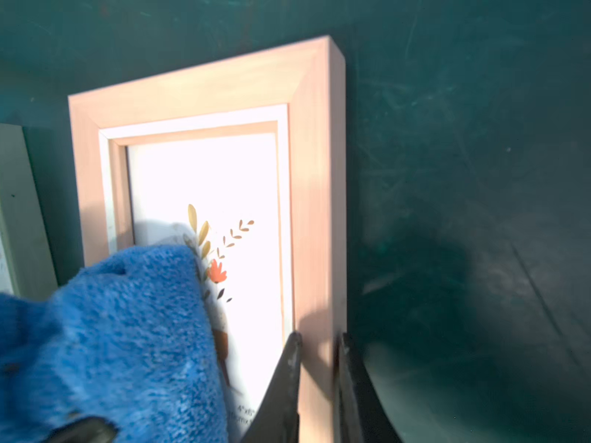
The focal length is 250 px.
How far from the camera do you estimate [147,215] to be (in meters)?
0.145

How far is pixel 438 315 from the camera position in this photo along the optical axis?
0.298 feet

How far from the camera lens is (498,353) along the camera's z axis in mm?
84

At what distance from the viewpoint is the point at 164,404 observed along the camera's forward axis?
0.111 meters

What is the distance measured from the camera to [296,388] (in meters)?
0.070

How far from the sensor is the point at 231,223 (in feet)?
0.400

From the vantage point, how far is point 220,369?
0.448 ft

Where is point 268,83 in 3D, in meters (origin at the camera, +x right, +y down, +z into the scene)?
(-0.010, -0.049, 0.093)

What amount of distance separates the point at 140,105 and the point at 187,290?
0.085 meters

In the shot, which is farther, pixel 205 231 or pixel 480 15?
pixel 205 231

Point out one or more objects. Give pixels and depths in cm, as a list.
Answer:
- cloth (110,336): 10.6 cm

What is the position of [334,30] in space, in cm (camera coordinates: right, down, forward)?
(1.6, -7.0, 9.4)

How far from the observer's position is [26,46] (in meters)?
0.182

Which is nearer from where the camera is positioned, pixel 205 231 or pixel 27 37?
pixel 205 231

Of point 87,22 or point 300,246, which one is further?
point 87,22

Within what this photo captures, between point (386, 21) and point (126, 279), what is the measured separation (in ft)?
0.461

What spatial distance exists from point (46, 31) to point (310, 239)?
0.224m

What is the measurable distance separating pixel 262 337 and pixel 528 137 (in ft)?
0.419
